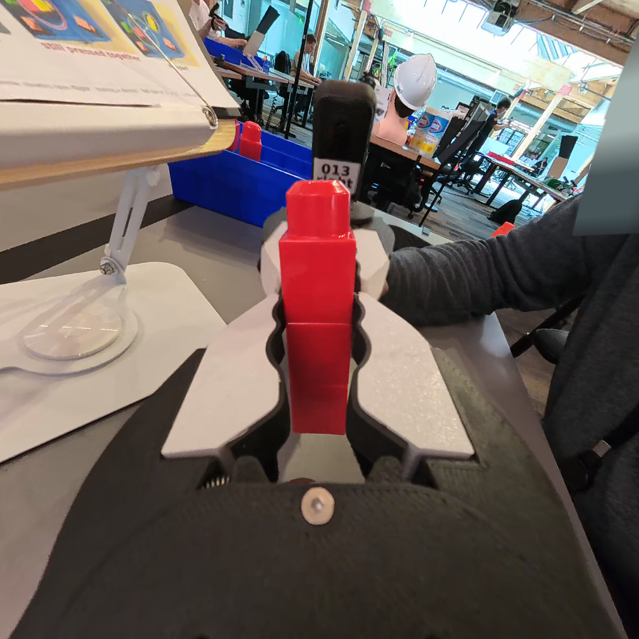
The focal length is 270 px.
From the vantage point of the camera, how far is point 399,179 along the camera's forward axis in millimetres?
2025

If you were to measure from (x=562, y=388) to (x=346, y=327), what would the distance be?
0.356 meters

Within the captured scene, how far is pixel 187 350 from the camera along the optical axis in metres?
0.251

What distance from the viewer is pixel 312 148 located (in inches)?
8.55

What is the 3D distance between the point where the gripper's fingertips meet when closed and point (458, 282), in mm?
303

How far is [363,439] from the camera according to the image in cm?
7.2

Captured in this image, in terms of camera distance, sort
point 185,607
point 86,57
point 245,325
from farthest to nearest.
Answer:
point 86,57
point 245,325
point 185,607

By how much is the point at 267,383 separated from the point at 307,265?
0.050 m

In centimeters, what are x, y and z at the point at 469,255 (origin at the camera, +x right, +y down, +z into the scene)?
(21.1, -9.0, 37.7)

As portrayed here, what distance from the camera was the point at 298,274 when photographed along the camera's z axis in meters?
0.109

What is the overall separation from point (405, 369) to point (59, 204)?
1.576ft

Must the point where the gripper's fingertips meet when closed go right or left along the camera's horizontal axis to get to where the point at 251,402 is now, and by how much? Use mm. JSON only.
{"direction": "left", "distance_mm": 18}

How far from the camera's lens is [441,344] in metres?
0.379

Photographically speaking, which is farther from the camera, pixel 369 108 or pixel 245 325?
pixel 369 108

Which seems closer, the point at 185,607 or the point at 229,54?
the point at 185,607

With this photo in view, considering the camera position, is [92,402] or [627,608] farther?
[627,608]

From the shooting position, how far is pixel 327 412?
14.5 cm

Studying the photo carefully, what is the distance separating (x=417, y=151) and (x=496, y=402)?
1701mm

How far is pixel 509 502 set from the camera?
2.09 inches

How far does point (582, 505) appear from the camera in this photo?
0.264m

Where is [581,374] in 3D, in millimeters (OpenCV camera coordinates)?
(286, 60, 292)

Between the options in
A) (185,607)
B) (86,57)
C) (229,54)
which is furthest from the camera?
(229,54)

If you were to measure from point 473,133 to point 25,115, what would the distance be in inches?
92.58

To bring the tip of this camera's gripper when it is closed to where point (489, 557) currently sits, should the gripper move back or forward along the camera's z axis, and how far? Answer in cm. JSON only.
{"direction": "back", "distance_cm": 10.0}

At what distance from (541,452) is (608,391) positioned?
0.091 metres

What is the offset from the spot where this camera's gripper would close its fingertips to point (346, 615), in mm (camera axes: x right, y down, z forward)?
(4, 52, -105)

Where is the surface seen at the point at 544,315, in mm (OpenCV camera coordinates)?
(1993, -40, 2374)
